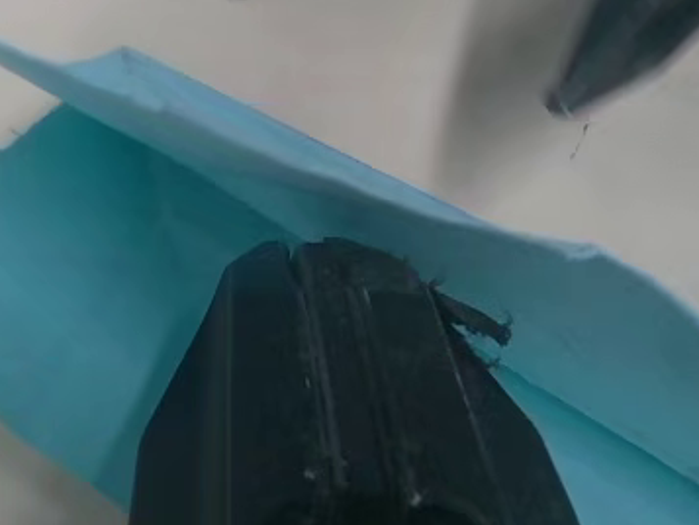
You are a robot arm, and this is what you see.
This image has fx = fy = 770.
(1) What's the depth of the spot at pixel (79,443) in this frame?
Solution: Somewhere near 3.7 inches.
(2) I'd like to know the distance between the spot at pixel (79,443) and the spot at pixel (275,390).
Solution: Just about 1.7 inches.
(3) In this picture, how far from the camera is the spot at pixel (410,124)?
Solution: Close to 5.3 inches.
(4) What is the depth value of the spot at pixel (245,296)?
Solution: 2.8 inches, roughly.
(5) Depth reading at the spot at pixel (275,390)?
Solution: The depth is 2.5 inches.
